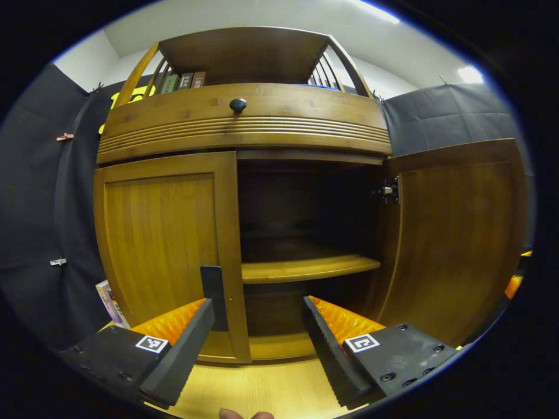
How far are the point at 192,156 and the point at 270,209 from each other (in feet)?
1.299

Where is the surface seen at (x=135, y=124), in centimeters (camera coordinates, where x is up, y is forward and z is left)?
(14.1, 18.0, 19.9)

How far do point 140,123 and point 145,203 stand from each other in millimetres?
135

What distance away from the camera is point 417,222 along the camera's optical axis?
220 millimetres

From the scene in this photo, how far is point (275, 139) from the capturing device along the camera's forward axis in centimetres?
21.2

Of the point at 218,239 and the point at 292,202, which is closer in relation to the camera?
the point at 218,239

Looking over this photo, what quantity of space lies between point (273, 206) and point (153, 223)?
411mm

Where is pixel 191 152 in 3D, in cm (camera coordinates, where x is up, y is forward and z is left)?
(8.2, 20.3, 10.8)

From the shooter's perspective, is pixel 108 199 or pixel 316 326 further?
pixel 108 199

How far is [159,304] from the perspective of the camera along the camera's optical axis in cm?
20.0

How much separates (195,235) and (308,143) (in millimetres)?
191

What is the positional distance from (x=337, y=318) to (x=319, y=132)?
23.1 centimetres

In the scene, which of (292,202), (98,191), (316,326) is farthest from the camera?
(292,202)

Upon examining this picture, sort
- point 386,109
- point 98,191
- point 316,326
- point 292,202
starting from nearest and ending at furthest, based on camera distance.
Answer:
point 316,326 < point 98,191 < point 292,202 < point 386,109

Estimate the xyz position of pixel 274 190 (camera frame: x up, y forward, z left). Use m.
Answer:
(0.067, 0.581, 0.015)

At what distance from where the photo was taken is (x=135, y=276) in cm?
19.3

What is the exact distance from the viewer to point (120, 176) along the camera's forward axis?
0.595 feet

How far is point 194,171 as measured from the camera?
0.659 ft

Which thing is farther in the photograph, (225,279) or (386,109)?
(386,109)

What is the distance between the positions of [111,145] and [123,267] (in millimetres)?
209

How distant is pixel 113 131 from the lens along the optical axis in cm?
17.1

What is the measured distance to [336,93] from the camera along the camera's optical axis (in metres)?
0.234

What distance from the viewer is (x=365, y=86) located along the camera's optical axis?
254 mm
